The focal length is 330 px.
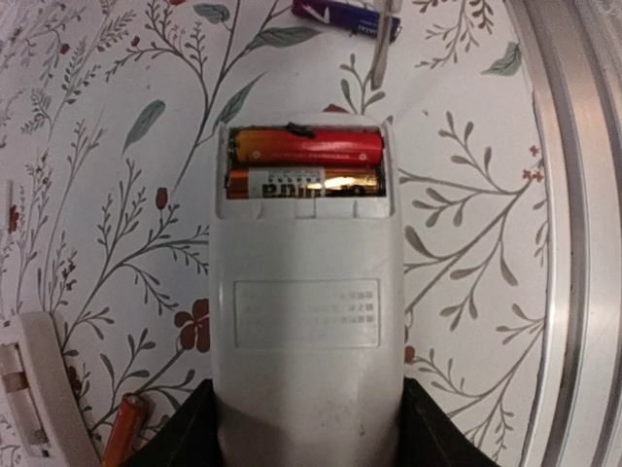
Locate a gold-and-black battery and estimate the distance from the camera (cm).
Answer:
[301,181], 9.1 cm

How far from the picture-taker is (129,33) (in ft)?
0.43

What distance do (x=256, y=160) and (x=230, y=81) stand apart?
48 millimetres

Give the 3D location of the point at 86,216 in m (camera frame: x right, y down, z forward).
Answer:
(-0.093, -0.005, 0.118)

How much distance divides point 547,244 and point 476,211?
3.1cm

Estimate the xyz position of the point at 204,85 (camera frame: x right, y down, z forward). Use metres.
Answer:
(-0.041, -0.057, 0.119)

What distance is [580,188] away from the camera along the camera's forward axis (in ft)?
0.32

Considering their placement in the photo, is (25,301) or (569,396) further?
(25,301)

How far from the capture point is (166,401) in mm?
103

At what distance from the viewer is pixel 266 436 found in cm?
7.8

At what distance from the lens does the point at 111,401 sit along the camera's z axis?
0.347ft

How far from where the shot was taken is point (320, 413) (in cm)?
7.8

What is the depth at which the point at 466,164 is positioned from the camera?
10.3 centimetres

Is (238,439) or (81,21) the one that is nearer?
(238,439)

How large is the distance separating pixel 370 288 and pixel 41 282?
0.14 meters

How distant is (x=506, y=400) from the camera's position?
9.0cm

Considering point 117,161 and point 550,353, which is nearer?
point 550,353

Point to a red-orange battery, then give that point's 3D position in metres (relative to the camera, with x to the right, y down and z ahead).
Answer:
(306, 148), at (-0.001, -0.023, 0.092)

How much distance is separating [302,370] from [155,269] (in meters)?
0.07

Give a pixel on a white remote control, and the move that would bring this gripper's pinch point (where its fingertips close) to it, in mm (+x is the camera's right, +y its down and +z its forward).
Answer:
(306, 292), offset (-1, -36, -10)
